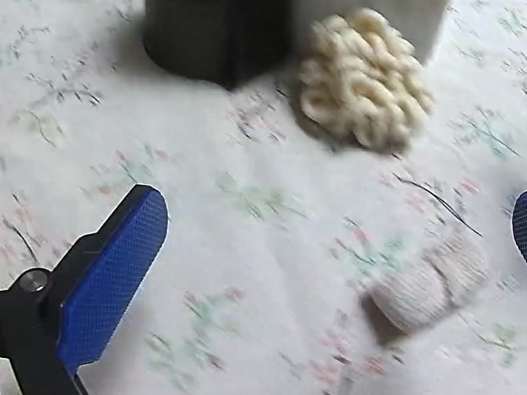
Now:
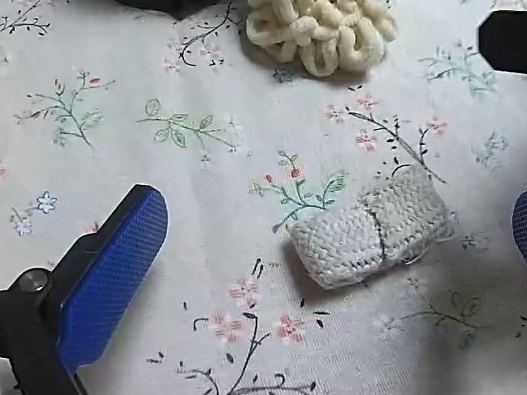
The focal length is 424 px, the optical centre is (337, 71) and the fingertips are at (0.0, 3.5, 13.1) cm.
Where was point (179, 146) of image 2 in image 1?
[256, 218]
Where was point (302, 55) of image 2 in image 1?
[355, 129]
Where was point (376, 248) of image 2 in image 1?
[441, 294]
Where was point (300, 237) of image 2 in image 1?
[381, 292]
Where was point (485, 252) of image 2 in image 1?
[517, 290]
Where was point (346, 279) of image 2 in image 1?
[421, 322]
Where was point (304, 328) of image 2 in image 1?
[386, 364]
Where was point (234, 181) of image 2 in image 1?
[310, 247]
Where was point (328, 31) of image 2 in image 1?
[379, 108]
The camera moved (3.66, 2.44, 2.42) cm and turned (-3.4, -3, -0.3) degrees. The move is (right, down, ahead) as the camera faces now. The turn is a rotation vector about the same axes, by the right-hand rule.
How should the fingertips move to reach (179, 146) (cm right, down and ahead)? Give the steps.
Same point in image 1: (256, 218)
Lens distortion: significant, but it mostly cancels in the depth
With the camera's turn undone = (256, 218) rotated by (3.4, 3, 0.3) degrees = (279, 189)
Shift in x = 279 - 179 = 100 px
Pixels from centre = 279 - 337 = -58 px
Depth = (focal length * move right - pixels from centre * move ahead) / shift = (424 * 3.66 - (-58) * 2.42) / 100 = (1551.84 - (-140.36)) / 100 = 1692.2 / 100 = 16.9 cm
Right of the camera ~ -6.7 cm
Down from the camera ~ 3.2 cm
From the fingertips = (right, down, depth) - fingertips = (-6.7, 3.2, 16.9) - (0.0, 3.5, 13.1) = (-6.7, -0.3, 3.8) cm
Is that point where the fingertips would close? no
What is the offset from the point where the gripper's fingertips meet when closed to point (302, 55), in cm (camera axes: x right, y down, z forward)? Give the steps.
Same point in image 1: (355, 129)
Lens distortion: small
With the camera's turn undone = (355, 129) rotated by (3.4, 3, 0.3) degrees = (377, 104)
Shift in x = 377 - 302 = 75 px
Pixels from centre = 377 - 337 = 40 px
Depth = (focal length * move right - pixels from centre * move ahead) / shift = (424 * 3.66 - 40 * 2.42) / 75 = (1551.84 - 96.8) / 75 = 1455.04 / 75 = 19.4 cm
Right of the camera = (x - centre x) * depth / focal length = (302 - 337) * 19.4 / 424 = -1.6 cm
Down from the camera = (y - centre y) * depth / focal length = (55 - 71) * 19.4 / 424 = -0.7 cm
From the fingertips = (right, down, depth) - fingertips = (-1.6, -0.7, 19.4) - (0.0, 3.5, 13.1) = (-1.6, -4.2, 6.3) cm
Is that point where the fingertips would close? no
